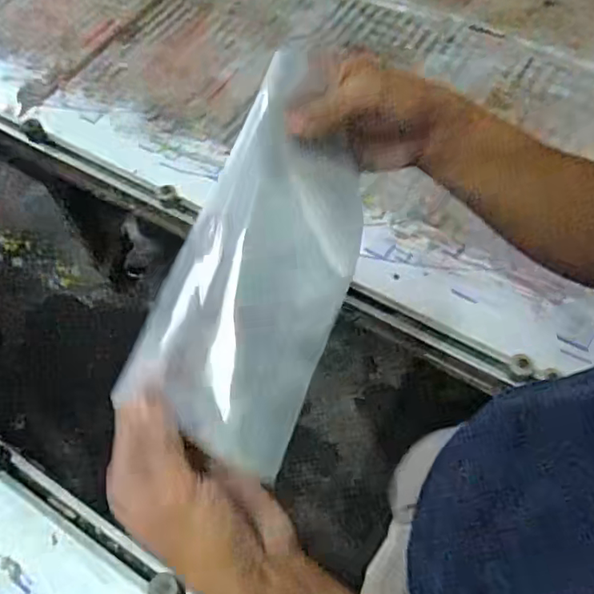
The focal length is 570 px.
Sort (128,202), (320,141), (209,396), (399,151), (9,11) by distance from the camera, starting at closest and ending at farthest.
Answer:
1. (209,396)
2. (320,141)
3. (399,151)
4. (128,202)
5. (9,11)

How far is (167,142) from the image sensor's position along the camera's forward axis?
97.8cm

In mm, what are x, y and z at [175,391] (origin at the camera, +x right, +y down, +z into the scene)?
(-68, 53, 324)

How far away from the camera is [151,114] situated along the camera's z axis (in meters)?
1.019

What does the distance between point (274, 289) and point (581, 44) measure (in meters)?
1.017

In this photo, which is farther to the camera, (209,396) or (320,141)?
(320,141)

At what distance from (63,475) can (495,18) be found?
144.3 centimetres

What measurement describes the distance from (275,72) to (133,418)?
0.232 m

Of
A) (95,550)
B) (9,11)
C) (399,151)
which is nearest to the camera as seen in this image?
(399,151)

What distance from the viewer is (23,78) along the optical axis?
108.2 centimetres

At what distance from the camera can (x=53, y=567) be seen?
649 mm

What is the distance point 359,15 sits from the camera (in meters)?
1.123

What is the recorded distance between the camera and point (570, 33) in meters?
1.082

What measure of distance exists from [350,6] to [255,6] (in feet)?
0.635

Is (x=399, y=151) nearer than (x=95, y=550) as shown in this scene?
Yes

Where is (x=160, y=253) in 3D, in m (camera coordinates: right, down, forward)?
(-0.339, -0.108, 1.426)

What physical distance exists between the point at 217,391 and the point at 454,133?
25.4 cm

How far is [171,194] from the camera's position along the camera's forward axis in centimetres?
83.9

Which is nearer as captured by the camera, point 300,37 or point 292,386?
point 292,386

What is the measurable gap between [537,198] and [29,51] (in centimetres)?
103.2

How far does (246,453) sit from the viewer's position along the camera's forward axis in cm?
31.2

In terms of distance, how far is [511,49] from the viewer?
41.47 inches

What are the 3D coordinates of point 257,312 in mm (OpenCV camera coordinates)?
(-23, 9, 337)
